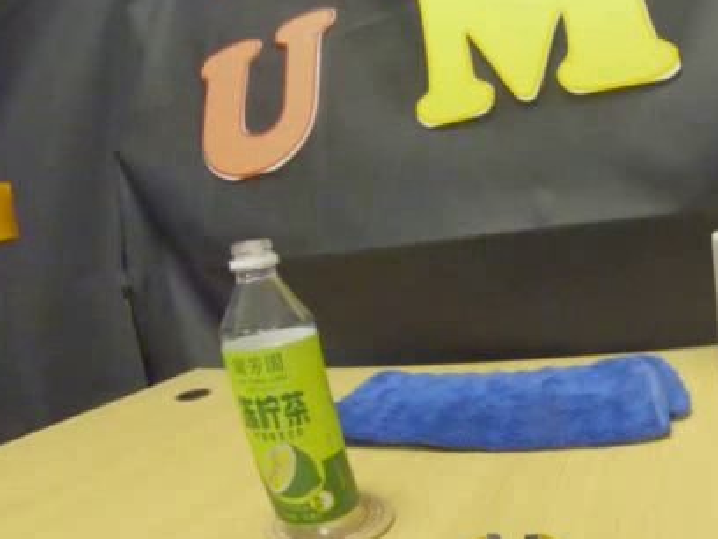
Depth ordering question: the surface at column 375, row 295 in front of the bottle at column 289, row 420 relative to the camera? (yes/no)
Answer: No.
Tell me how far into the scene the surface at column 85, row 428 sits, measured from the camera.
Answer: 73.1 cm.
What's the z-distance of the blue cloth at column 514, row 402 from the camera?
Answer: 49.3 cm.
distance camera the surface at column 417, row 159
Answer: 74.3 cm.
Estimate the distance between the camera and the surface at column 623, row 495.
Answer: 30.6 cm.
